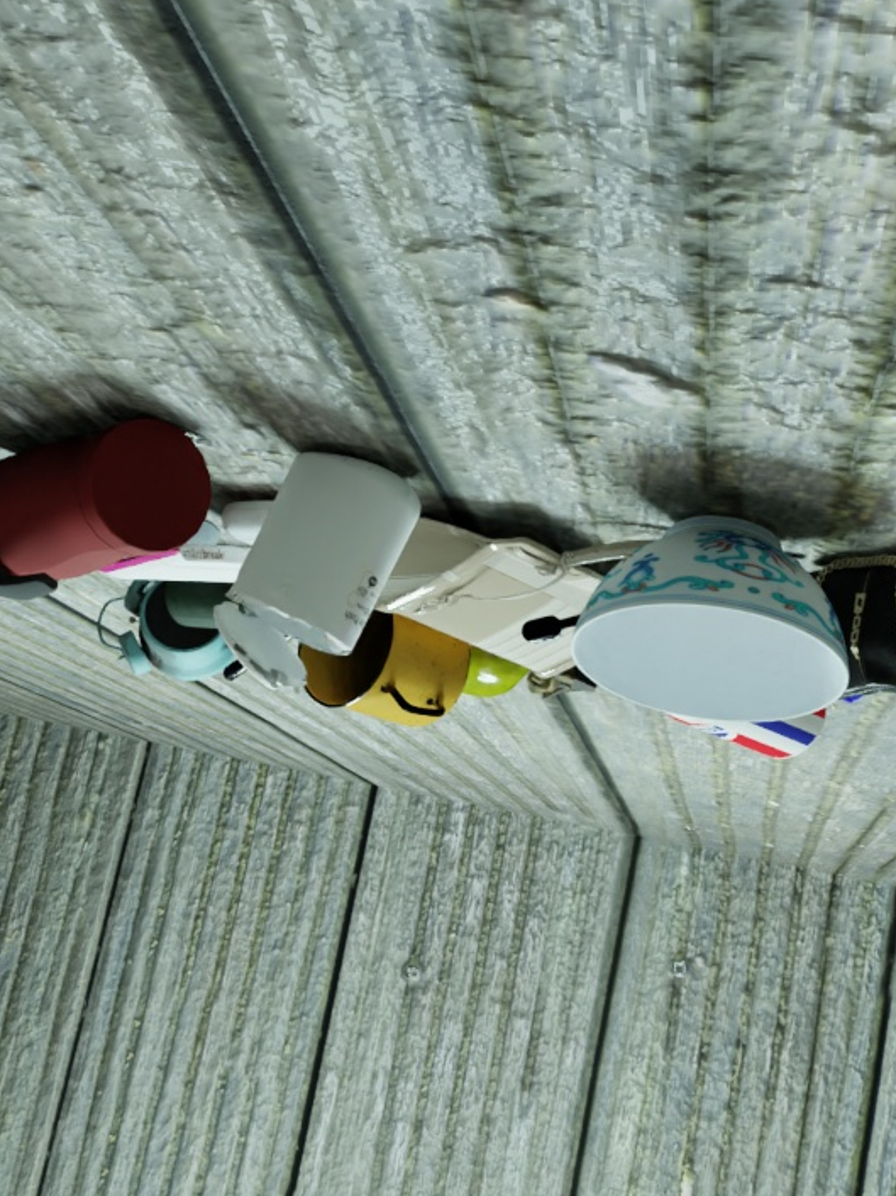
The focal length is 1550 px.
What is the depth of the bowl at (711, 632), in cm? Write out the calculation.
Edge pixels: (572, 646), (846, 648)
Physical span across the line of sight ≈ 14.7 cm
Span in the image = √((846 − 572)² + (648 − 646)²) = 274 px
Distance = focal length × physical span ÷ span in the image = 1550 × 14.7 ÷ 274 = 83.2 cm
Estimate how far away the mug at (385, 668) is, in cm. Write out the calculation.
Edge pixels: (299, 647), (464, 687)
Physical span across the line of sight ≈ 12.9 cm
Span in the image = √((464 − 299)² + (687 − 647)²) = 170 px
Distance = focal length × physical span ÷ span in the image = 1550 × 12.9 ÷ 170 = 117.6 cm
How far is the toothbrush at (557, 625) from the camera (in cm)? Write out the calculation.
Edge pixels: (523, 634), (799, 562)
Physical span across the line of sight ≈ 16.5 cm
Span in the image = √((799 − 523)² + (634 − 562)²) = 285 px
Distance = focal length × physical span ÷ span in the image = 1550 × 16.5 ÷ 285 = 89.7 cm
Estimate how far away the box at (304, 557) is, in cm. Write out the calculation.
Edge pixels: (376, 464), (263, 680)
Physical span across the line of sight ≈ 13.6 cm
Span in the image = √((376 − 263)² + (680 − 464)²) = 244 px
Distance = focal length × physical span ÷ span in the image = 1550 × 13.6 ÷ 244 = 86.4 cm
